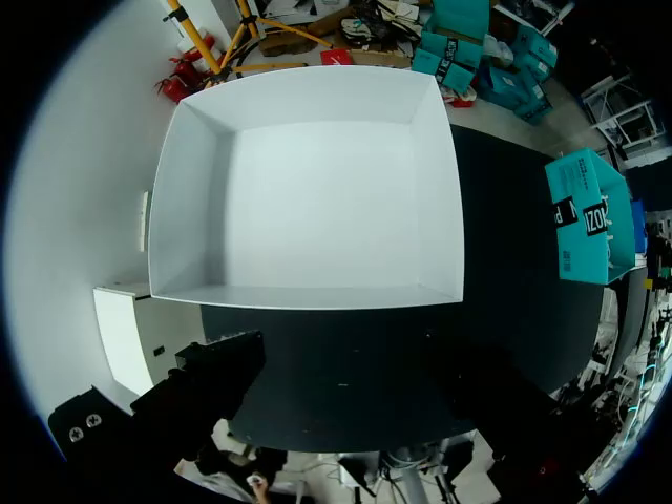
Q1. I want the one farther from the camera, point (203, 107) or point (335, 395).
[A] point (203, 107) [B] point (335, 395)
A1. B

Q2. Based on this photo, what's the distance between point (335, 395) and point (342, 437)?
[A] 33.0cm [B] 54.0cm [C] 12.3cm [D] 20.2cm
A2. C

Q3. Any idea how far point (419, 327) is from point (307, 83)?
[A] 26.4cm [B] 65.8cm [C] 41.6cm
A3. C

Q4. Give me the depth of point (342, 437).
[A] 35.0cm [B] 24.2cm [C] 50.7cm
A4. A

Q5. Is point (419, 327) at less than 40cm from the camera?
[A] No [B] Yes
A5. B

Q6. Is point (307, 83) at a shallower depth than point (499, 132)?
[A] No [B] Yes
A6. B

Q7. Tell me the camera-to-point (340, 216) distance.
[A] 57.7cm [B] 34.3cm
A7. B

